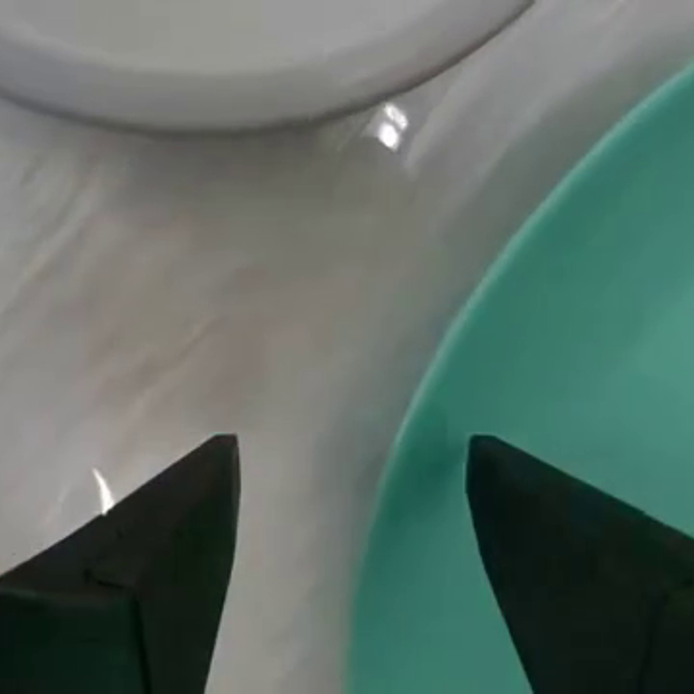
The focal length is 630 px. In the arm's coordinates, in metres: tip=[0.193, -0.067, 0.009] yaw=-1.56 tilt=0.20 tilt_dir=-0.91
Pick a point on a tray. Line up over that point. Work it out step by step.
Tray: pixel (197, 47)
Going straight down, the gripper lands at: (333, 425)
Error right in the picture ≈ -0.024 m
Error up in the picture ≈ 0.069 m
Picture right, in the arm's axes = (cos(yaw), sin(yaw)) = (cos(-1.56), sin(-1.56)) = (0.011, -1.000)
Picture up, in the arm's axes = (-sin(yaw), cos(yaw)) = (1.000, 0.011)
Move = error right × picture right + error up × picture up = -0.024 × (0.011, -1.000) + 0.069 × (1.000, 0.011) = (0.069, 0.025) m
New position = tip + move = (0.193, -0.067) + (0.069, 0.025) = (0.262, -0.042) m
Distance to move = √(0.069² + 0.025²) = 0.073 m
Lined up before moving (within 0.02 m)? 0.073 ≥ 0.02, so no
